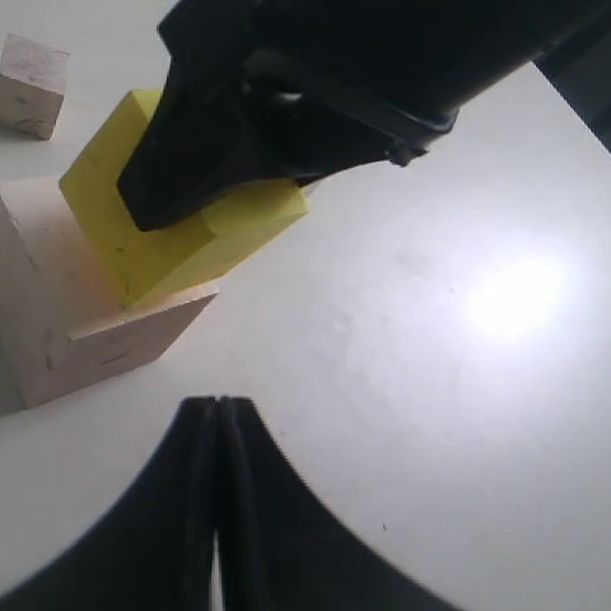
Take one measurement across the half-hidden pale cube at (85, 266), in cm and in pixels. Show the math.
Physical size: about 10.6 cm
Endpoints: (48, 179), (130, 368)
Size in the image = sqrt((130 - 48)^2 + (368 - 179)^2) = 206 px
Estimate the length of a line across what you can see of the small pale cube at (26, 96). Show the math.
Physical size: about 5.3 cm
Endpoints: (18, 129), (41, 43)
Size in the image = sqrt((41 - 18)^2 + (129 - 43)^2) = 89 px
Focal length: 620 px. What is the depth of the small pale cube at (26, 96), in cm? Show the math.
Distance = focal length * physical size / size in the image = 620 * 5.3 / 89 = 36.9 cm
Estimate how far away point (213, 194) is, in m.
0.190
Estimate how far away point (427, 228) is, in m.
0.534
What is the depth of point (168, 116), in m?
0.182
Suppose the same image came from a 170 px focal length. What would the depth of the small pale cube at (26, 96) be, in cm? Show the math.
Distance = focal length * physical size / size in the image = 170 * 5.3 / 89 = 10.1 cm
